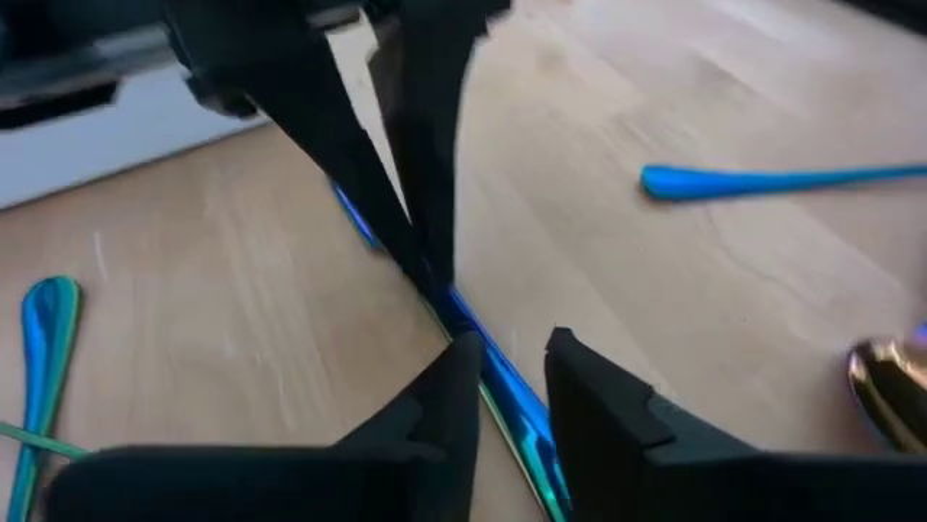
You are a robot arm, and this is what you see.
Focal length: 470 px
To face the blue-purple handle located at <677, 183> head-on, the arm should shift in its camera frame up.
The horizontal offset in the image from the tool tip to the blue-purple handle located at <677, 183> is 75 mm right.
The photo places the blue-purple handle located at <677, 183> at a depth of 188 mm.
